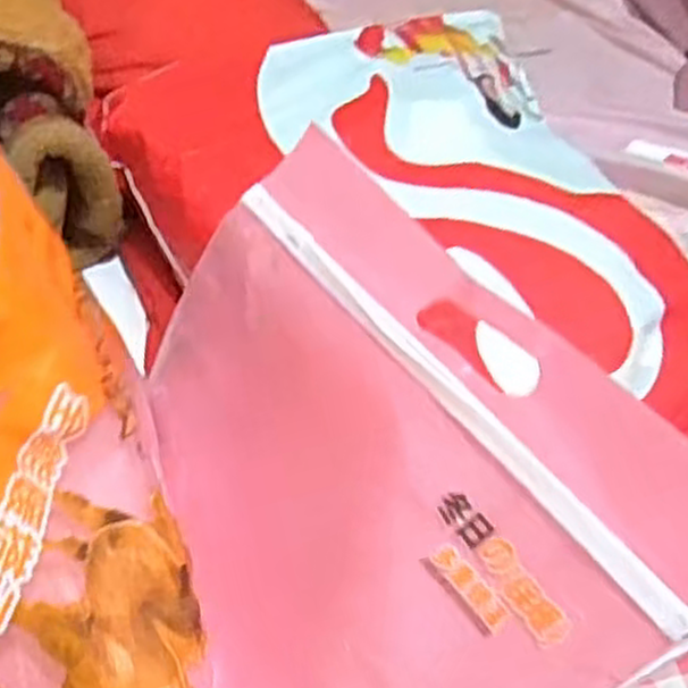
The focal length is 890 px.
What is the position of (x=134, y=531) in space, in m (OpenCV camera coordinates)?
(-0.077, 0.069, 0.314)

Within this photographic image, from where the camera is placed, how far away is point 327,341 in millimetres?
416

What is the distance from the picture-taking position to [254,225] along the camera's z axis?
0.462 m

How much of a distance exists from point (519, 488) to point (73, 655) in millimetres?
177

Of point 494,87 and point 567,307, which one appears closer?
point 567,307

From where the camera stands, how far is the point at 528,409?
14.29 inches

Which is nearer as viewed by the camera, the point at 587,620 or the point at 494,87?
the point at 587,620

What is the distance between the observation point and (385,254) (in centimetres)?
43.3

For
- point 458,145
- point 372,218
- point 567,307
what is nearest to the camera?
point 372,218

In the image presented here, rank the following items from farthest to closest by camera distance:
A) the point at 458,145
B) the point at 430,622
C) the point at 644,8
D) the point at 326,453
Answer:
the point at 644,8 → the point at 458,145 → the point at 326,453 → the point at 430,622

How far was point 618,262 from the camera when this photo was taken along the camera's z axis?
0.509m

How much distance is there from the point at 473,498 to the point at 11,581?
180mm

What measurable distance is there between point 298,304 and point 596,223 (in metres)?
0.184

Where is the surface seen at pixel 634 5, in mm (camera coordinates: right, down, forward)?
(280, -325, 1012)

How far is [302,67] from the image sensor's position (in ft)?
1.887

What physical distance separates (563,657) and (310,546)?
0.372 feet

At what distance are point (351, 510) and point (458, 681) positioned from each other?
8.5 centimetres

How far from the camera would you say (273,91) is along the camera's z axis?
0.553 m

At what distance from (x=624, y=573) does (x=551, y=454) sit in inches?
2.15

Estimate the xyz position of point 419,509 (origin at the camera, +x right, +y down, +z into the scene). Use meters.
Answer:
(0.030, 0.068, 0.360)

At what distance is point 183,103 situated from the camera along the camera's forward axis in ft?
1.760

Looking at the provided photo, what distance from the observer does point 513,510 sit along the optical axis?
344 millimetres

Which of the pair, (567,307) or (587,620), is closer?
(587,620)
